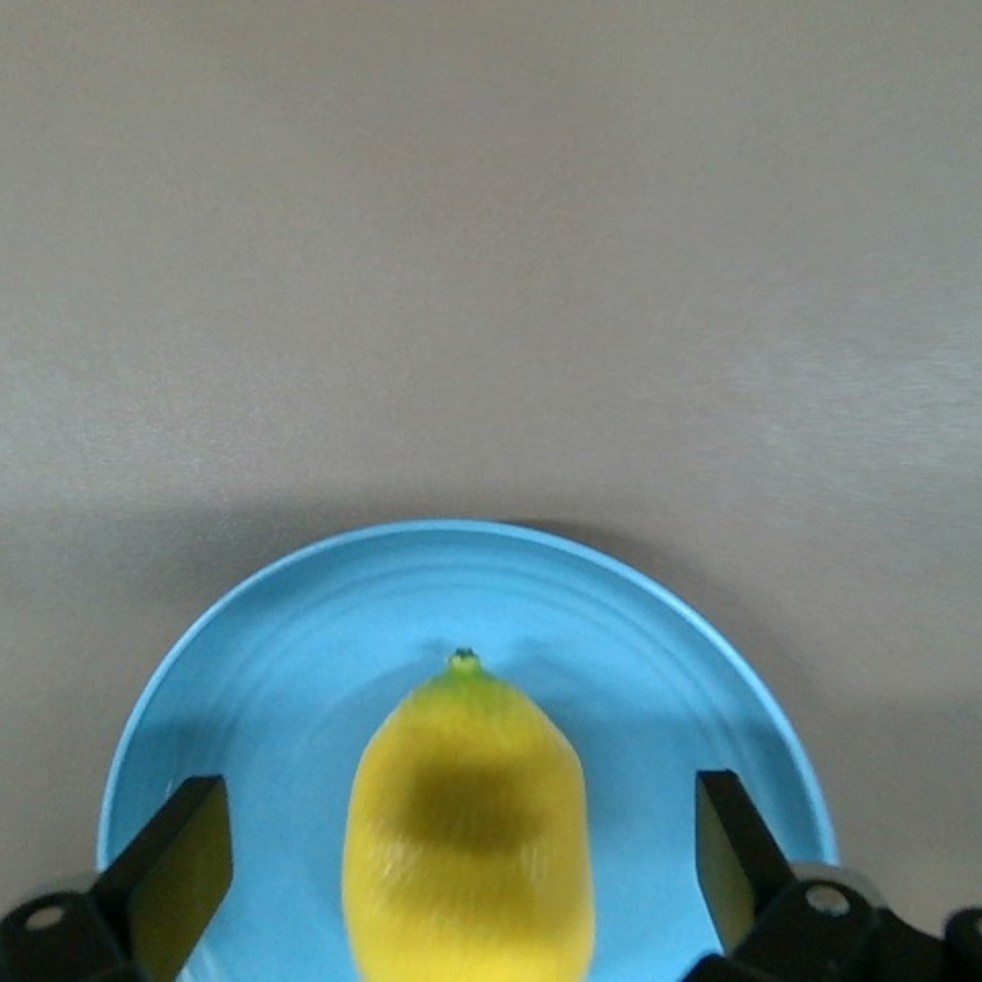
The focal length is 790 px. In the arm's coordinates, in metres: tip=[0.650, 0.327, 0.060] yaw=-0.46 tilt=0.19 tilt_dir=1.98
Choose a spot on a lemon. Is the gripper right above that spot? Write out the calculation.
Lemon: at (467, 884)
Where the gripper would land: (473, 767)
Offset right in the picture ≈ 0.000 m
Offset up in the picture ≈ -0.021 m
Picture right, in the arm's axes = (cos(yaw), sin(yaw)) = (cos(-0.46), sin(-0.46)) = (0.896, -0.444)
Picture up, in the arm's axes = (-sin(yaw), cos(yaw)) = (0.444, 0.896)
Move = offset right × picture right + offset up × picture up = 0.000 × (0.896, -0.444) + (-0.021) × (0.444, 0.896) = (-0.009, -0.019) m
New position = tip + move = (0.650, 0.327) + (-0.009, -0.019) = (0.641, 0.308) m
Distance to move = √((-0.009)² + (-0.019)²) = 0.021 m
Lined up (within 0.02 m)? 0.021 ≥ 0.02, so no
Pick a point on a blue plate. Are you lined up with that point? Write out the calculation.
Blue plate: at (277, 686)
Where the gripper would land: (473, 767)
Offset right in the picture ≈ -0.063 m
Offset up in the picture ≈ 0.007 m
Picture right, in the arm's axes = (cos(yaw), sin(yaw)) = (cos(-0.46), sin(-0.46)) = (0.896, -0.444)
Picture up, in the arm's axes = (-sin(yaw), cos(yaw)) = (0.444, 0.896)
Move = offset right × picture right + offset up × picture up = -0.063 × (0.896, -0.444) + 0.007 × (0.444, 0.896) = (-0.053, 0.034) m
New position = tip + move = (0.650, 0.327) + (-0.053, 0.034) = (0.597, 0.361) m
Distance to move = √((-0.053)² + 0.034²) = 0.063 m
Lined up (within 0.02 m)? 0.063 ≥ 0.02, so no
